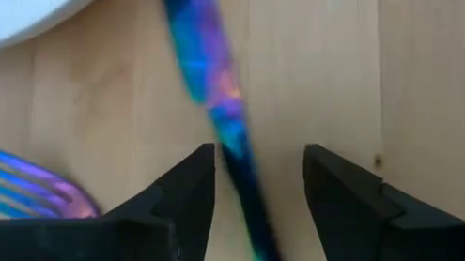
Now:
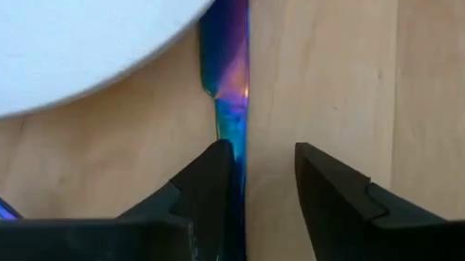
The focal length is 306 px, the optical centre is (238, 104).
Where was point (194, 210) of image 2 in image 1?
on the gripper
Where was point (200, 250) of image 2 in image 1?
on the gripper
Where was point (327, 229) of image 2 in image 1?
on the gripper
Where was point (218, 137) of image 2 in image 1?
moved
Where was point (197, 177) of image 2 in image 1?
on the gripper
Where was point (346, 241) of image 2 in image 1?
on the gripper
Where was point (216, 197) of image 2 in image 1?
on the gripper
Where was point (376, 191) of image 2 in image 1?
on the gripper
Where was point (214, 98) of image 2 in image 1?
moved
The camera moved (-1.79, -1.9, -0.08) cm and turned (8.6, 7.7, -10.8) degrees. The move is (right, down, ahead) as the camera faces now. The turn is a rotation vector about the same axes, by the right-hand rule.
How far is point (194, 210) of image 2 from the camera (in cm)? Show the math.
In image 1: it moves with the camera, so can't triangulate
Estimated depth ≈ 6.0 cm
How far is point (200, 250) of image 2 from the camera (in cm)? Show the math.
In image 1: it moves with the camera, so can't triangulate
Estimated depth ≈ 6.1 cm
